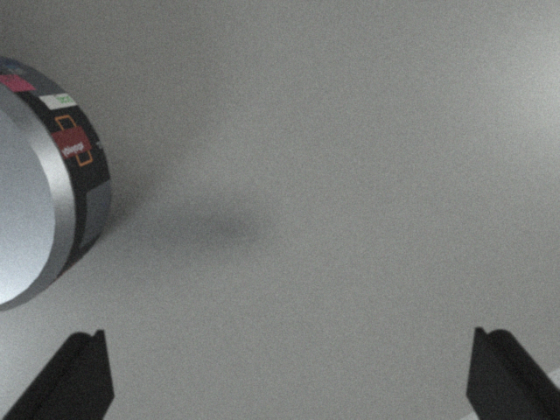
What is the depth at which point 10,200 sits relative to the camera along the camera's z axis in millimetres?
131

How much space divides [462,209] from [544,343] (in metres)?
0.068

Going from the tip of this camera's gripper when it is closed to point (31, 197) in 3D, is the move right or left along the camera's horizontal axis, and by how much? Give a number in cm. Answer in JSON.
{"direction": "left", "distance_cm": 7.6}

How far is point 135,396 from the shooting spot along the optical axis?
0.196 meters

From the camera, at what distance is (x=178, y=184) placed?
16.3cm

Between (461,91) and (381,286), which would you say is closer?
(461,91)

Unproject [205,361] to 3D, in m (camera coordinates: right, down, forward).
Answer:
(-0.032, 0.065, 0.188)

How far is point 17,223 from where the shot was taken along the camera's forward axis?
134 mm

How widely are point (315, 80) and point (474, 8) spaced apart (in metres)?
0.054

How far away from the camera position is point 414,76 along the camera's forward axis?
14.7cm

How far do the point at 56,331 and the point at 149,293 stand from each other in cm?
4.6

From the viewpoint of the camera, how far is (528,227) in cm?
16.0

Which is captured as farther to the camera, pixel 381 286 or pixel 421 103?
pixel 381 286

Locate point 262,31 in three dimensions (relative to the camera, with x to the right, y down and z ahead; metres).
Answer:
(-0.006, -0.059, 0.145)

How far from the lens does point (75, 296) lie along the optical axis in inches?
7.14

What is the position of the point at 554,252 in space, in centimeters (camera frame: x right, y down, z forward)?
(10.1, 1.6, 16.3)

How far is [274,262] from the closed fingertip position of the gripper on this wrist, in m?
0.081

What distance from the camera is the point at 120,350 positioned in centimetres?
18.8

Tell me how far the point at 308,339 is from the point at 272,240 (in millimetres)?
46

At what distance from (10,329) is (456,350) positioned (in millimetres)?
187

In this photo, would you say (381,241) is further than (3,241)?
Yes

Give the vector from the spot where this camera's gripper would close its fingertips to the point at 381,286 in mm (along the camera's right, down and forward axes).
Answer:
(38, -1, 81)

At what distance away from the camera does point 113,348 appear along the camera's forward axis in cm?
18.8
